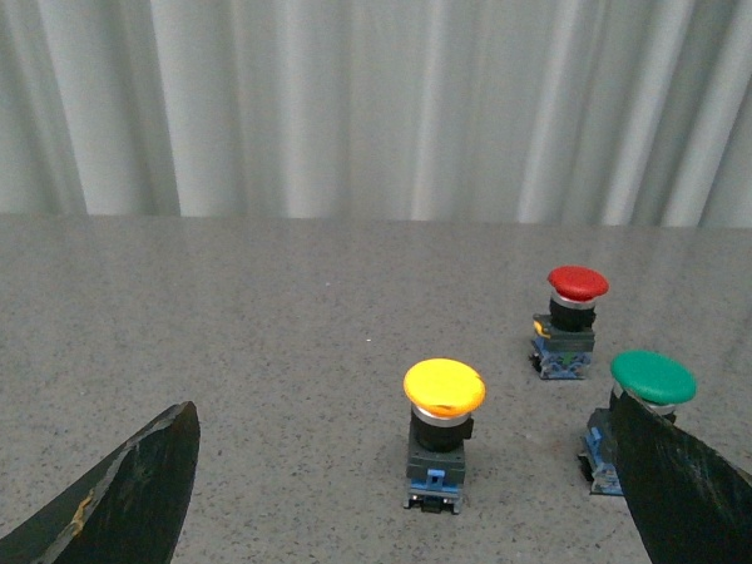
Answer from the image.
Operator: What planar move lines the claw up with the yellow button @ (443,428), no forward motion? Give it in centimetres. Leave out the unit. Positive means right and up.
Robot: [+3.4, -10.1]
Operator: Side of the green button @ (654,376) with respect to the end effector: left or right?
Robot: right
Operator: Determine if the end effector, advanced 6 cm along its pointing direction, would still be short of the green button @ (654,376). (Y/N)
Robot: Y
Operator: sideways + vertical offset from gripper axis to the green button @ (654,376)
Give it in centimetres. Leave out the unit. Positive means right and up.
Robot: [+14.1, -8.6]
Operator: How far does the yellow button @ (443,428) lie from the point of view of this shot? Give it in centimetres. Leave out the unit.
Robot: 23.8
